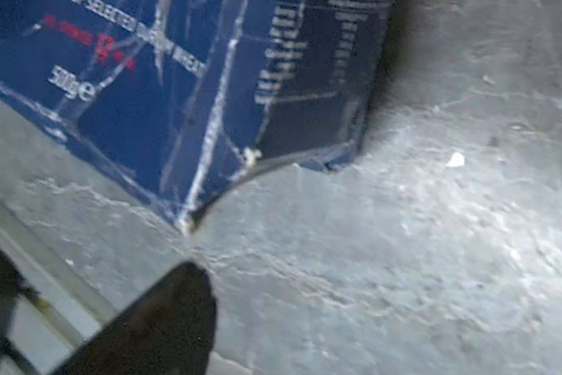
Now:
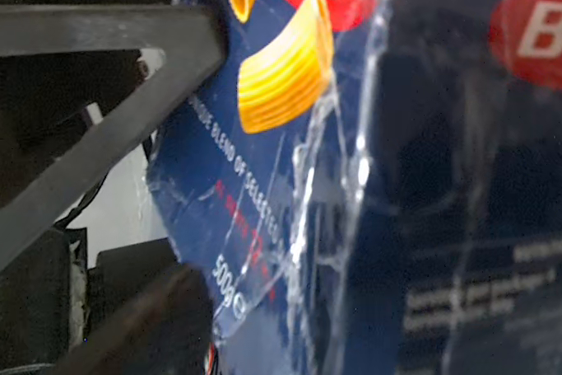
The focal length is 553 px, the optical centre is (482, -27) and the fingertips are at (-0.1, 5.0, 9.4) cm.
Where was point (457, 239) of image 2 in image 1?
out of view
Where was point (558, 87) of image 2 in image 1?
out of view
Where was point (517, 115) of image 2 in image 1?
out of view
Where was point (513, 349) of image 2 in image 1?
[332, 16]
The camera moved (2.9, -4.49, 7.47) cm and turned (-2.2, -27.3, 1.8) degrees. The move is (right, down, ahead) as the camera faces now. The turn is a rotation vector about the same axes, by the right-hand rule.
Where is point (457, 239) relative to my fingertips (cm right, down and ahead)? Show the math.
Match in image 1: out of view, so can't triangulate
Depth ~ 7.2 cm
Right of the camera ~ -0.3 cm
Down from the camera ~ 3.3 cm
Offset = (right, down, depth) - fingertips = (-0.3, 3.3, 7.2) - (-0.1, 5.0, 9.4) = (-0.2, -1.7, -2.2) cm
Between the fingers? no
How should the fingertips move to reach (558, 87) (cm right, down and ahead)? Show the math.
Match in image 1: out of view, so can't triangulate
Depth ~ 7.8 cm
Right of the camera = (x - centre x) * depth / focal length = (558 - 482) * 7.8 / 553 = 1.1 cm
Down from the camera = (y - centre y) * depth / focal length = (87 - (-27)) * 7.8 / 553 = 1.6 cm
Offset = (right, down, depth) - fingertips = (1.1, 1.6, 7.8) - (-0.1, 5.0, 9.4) = (1.2, -3.4, -1.6) cm
Between the fingers? no
